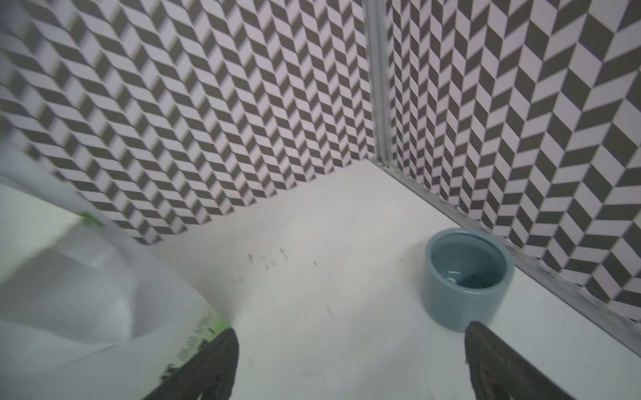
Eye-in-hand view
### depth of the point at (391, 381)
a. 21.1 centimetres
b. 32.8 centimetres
a

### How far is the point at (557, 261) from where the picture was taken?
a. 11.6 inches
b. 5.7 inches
a

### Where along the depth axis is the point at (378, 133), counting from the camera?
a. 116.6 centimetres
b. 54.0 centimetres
b

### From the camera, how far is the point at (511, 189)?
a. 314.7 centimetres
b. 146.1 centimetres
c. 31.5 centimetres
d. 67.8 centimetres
c

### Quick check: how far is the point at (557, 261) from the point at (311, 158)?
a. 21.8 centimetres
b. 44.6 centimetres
b

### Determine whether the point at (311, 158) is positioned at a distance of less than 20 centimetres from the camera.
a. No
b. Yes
a

